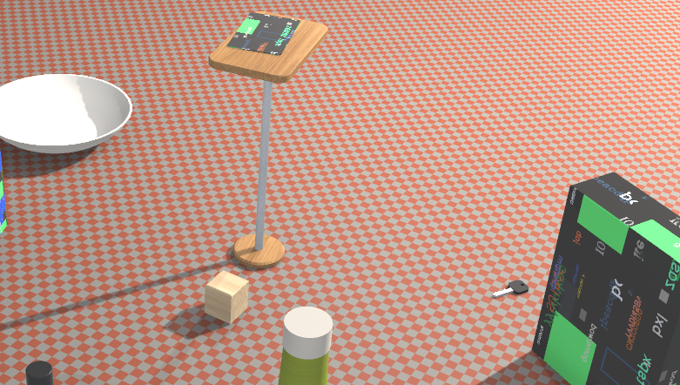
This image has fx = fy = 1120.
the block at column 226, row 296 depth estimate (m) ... 1.12
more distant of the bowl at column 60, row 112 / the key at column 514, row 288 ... bowl
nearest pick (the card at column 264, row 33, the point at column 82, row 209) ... card at column 264, row 33
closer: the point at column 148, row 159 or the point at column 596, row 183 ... point at column 596, row 183
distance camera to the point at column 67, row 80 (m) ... 1.48
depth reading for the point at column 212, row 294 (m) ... 1.13
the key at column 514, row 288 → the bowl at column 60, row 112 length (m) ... 0.64
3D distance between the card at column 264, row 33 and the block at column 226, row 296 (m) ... 0.27
